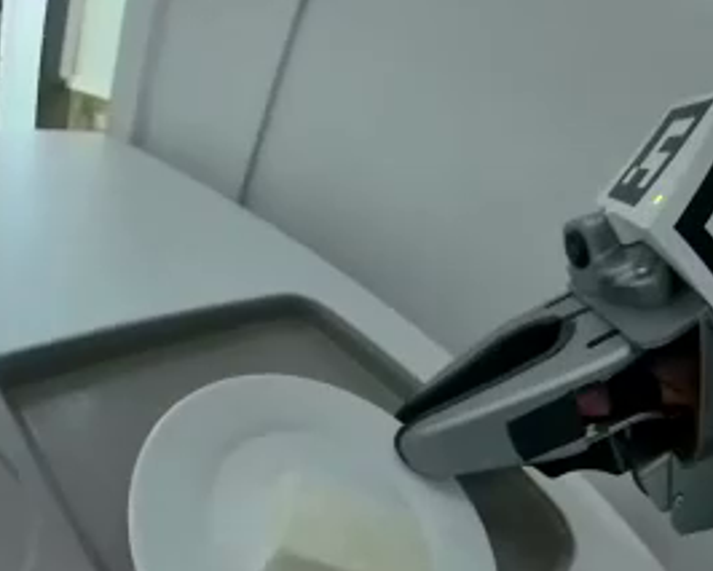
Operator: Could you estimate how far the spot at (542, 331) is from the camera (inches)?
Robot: 8 in
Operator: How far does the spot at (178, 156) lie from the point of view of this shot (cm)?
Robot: 70 cm
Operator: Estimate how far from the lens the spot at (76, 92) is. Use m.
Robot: 1.33 m
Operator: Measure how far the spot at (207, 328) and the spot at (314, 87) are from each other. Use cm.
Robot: 45 cm
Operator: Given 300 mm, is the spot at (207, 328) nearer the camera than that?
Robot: yes
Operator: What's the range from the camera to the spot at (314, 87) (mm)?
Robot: 584 mm
